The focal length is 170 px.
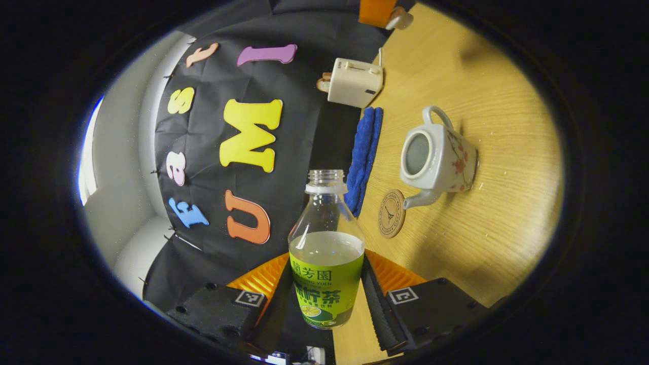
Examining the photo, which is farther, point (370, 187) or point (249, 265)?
point (249, 265)

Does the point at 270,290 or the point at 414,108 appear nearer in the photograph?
the point at 270,290

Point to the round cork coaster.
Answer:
(391,213)

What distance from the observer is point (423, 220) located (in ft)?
0.600

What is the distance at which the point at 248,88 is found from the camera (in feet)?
1.829

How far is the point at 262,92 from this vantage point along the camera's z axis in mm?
554

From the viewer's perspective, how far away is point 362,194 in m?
0.450

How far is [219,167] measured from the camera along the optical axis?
0.663 metres

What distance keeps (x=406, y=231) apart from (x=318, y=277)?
18.1 cm

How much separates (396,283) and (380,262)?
0.100 feet

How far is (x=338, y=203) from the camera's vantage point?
11.0cm

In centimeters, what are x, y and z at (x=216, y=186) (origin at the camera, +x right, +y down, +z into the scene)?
(-55.1, 0.3, 69.8)

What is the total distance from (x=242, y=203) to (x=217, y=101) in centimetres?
61.4

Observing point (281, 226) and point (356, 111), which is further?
point (281, 226)

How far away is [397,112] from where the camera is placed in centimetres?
28.8

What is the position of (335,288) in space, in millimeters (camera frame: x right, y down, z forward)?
(8, 83, 95)

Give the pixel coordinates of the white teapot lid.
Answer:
(400, 19)

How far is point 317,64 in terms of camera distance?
1.671 feet

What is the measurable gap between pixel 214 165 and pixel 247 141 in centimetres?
24.2
